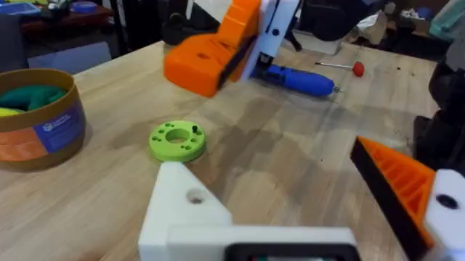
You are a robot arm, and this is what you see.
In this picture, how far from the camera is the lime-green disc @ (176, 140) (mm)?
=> about 440 mm
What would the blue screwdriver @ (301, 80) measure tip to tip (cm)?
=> about 15.8 cm
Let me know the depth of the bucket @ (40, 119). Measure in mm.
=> about 330 mm
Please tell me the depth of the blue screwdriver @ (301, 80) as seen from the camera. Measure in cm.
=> about 57.0 cm
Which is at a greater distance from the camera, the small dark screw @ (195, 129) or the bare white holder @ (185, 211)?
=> the small dark screw
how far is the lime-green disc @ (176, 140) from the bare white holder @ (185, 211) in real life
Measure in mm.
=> about 322 mm
